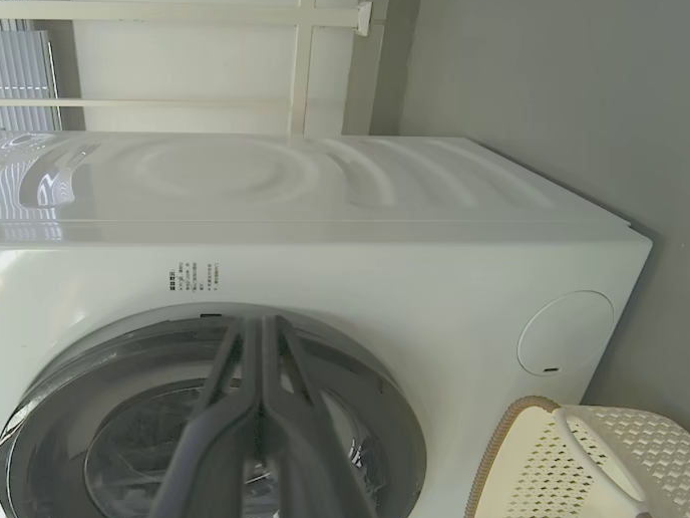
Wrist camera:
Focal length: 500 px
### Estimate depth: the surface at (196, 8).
About 1025 mm

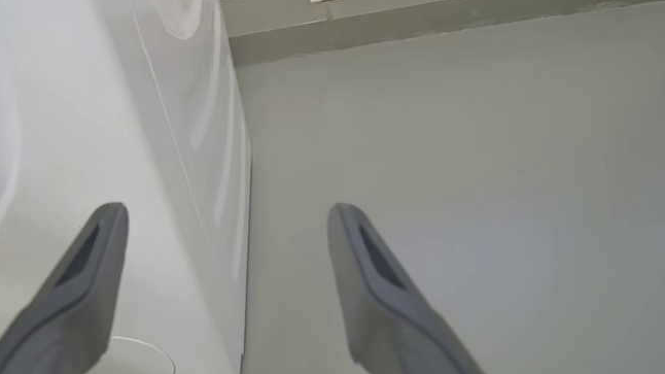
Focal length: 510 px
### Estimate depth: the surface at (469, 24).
About 1113 mm

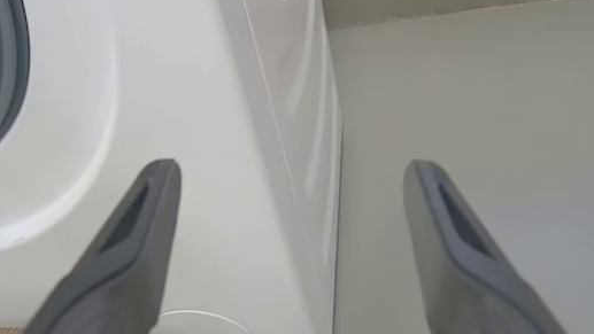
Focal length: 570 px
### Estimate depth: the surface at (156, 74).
About 335 mm

